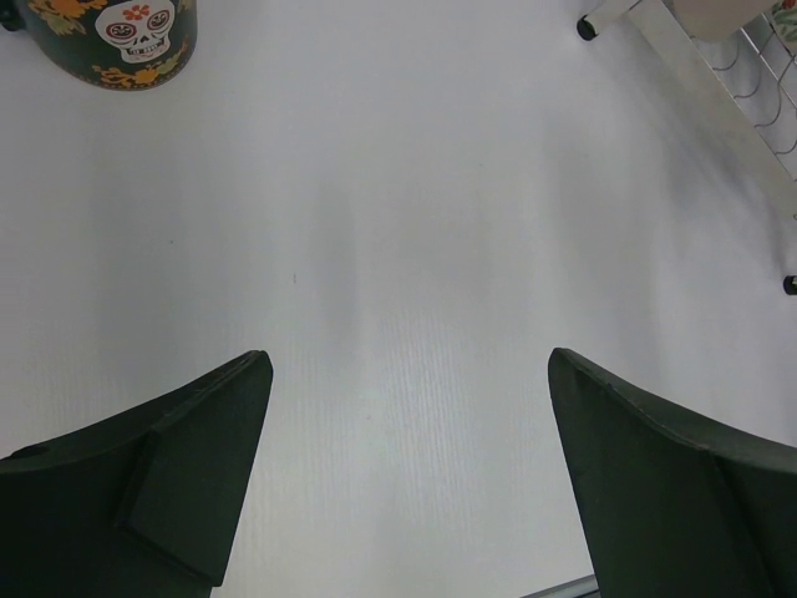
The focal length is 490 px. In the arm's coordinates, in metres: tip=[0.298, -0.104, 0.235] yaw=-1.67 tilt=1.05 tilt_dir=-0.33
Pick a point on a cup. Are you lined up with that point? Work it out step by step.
Cup: pixel (117, 44)
Where the gripper would land if it went straight down: (298, 365)
Gap right in the picture ≈ -0.118 m
Gap up in the picture ≈ 0.180 m
Picture right, in the arm's axes = (cos(yaw), sin(yaw)) = (cos(-1.67), sin(-1.67)) = (-0.099, -0.995)
Picture up, in the arm's axes = (-sin(yaw), cos(yaw)) = (0.995, -0.099)
Move = gap right × picture right + gap up × picture up = -0.118 × (-0.099, -0.995) + 0.180 × (0.995, -0.099) = (0.191, 0.100) m
New position = tip + move = (0.298, -0.104) + (0.191, 0.100) = (0.489, -0.004) m
Distance to move = √(0.191² + 0.100²) = 0.216 m
Lined up (within 0.02 m)? 0.216 ≥ 0.02, so no
